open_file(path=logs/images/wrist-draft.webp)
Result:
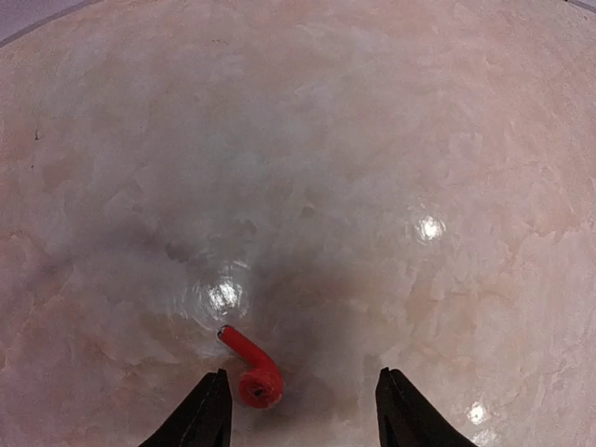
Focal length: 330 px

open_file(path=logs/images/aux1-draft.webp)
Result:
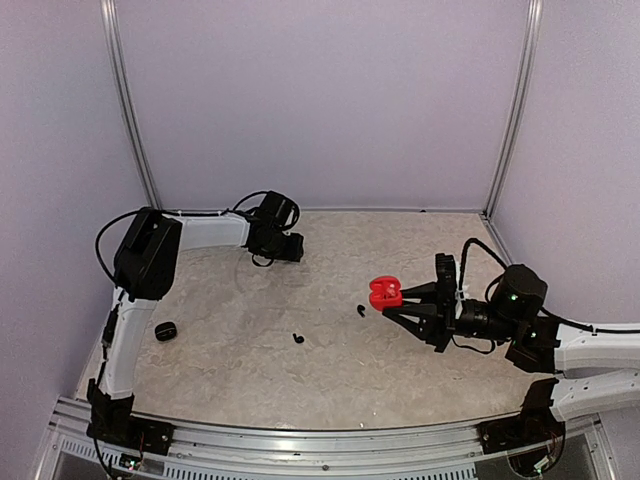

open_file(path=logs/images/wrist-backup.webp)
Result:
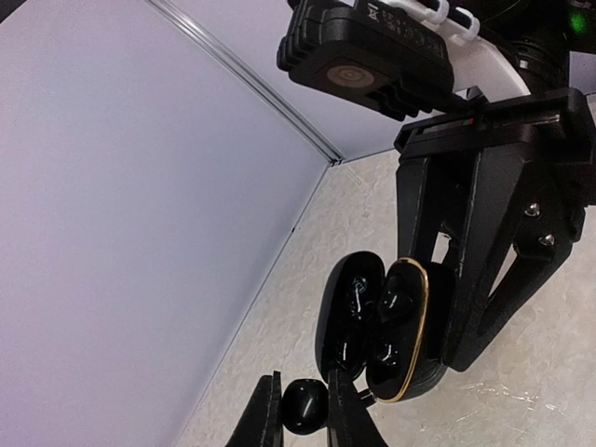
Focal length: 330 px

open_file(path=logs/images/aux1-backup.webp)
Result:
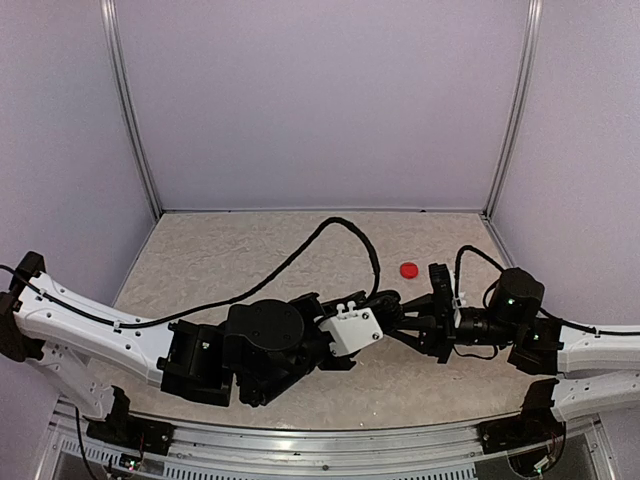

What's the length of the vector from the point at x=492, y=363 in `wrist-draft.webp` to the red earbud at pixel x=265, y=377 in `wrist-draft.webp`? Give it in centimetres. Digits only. 10.3
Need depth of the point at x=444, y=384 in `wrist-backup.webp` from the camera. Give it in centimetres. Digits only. 31.3
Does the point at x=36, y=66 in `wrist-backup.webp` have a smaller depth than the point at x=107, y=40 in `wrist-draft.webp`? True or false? False.
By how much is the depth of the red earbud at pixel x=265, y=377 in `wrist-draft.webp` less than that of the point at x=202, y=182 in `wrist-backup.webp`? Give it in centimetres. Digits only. 63.1
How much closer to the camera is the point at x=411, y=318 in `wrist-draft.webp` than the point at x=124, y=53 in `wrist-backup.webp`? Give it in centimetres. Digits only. 50.4
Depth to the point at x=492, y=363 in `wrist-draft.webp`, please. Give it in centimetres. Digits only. 12.4
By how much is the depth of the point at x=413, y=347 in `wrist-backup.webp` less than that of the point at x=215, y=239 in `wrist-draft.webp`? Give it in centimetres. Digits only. 2.5
